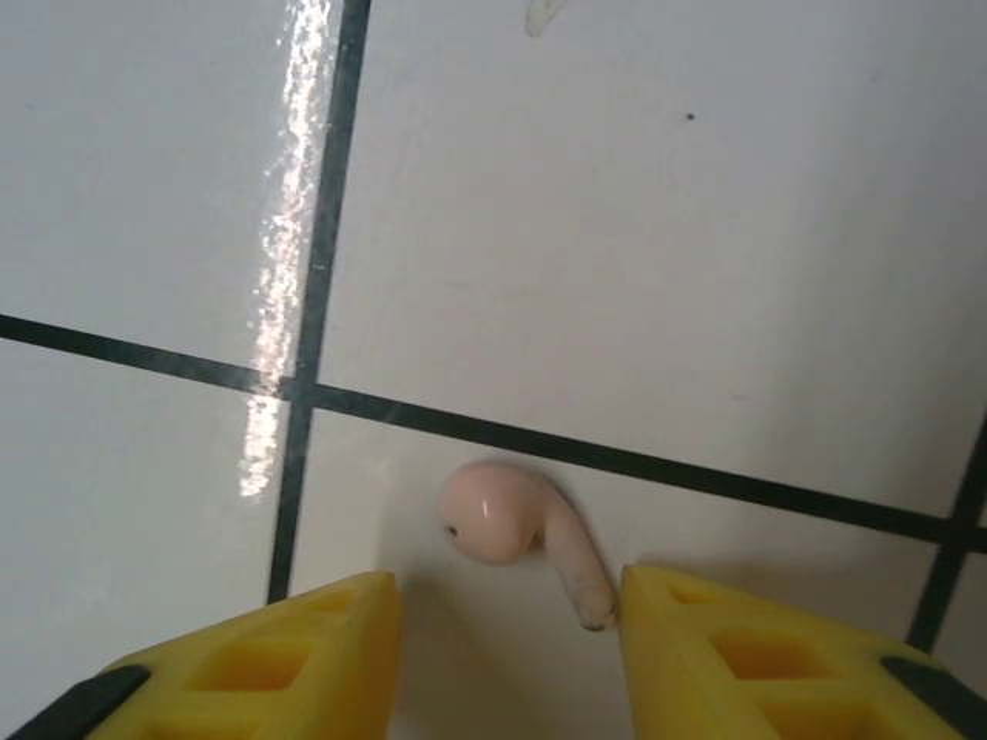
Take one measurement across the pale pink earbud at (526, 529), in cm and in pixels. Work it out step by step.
Real size ≈ 2.9 cm
Endpoints: (447, 482), (608, 579)
Size in pixels = sqrt((608 - 447)^2 + (579 - 482)^2) = 188 px
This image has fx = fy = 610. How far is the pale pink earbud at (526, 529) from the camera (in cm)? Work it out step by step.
Distance from the camera = focal length * real size / size in pixels = 610 * 2.9 / 188 = 9.4 cm
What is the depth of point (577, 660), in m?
0.099
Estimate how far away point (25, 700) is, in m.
0.115
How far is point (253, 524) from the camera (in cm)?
10.2
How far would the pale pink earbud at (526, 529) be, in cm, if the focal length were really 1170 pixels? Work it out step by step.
Distance from the camera = focal length * real size / size in pixels = 1170 * 2.9 / 188 = 18.0 cm
